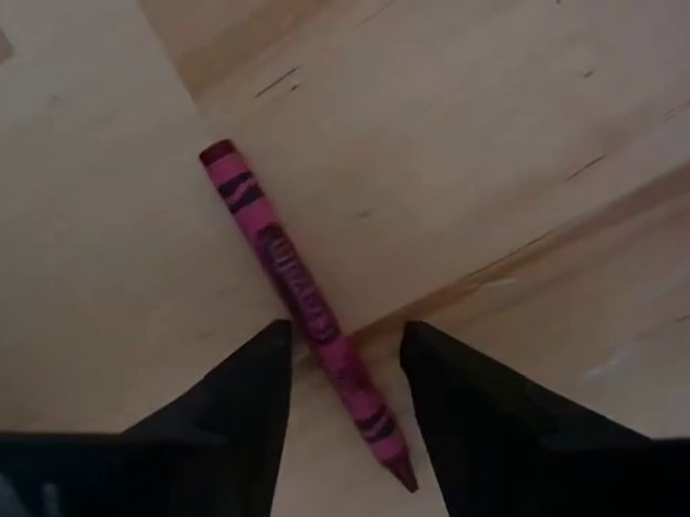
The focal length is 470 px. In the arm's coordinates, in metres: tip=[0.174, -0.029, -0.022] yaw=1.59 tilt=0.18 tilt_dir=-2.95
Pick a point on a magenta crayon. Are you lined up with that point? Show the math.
Magenta crayon: at (245, 198)
Spot straight below the gripper: (353, 343)
Gap right in the picture ≈ -0.022 m
Gap up in the picture ≈ 0.034 m
Picture right, in the arm's axes = (cos(yaw), sin(yaw)) = (cos(1.59), sin(1.59)) = (-0.019, 1.000)
Picture up, in the arm's axes = (-sin(yaw), cos(yaw)) = (-1.000, -0.019)
Move = gap right × picture right + gap up × picture up = -0.022 × (-0.019, 1.000) + 0.034 × (-1.000, -0.019) = (-0.034, -0.023) m
Target = tip + move = (0.174, -0.029) + (-0.034, -0.023) = (0.140, -0.052) m
Distance to move = √((-0.034)² + (-0.023)²) = 0.041 m
Lined up (within 0.02 m)? 0.041 ≥ 0.02, so no
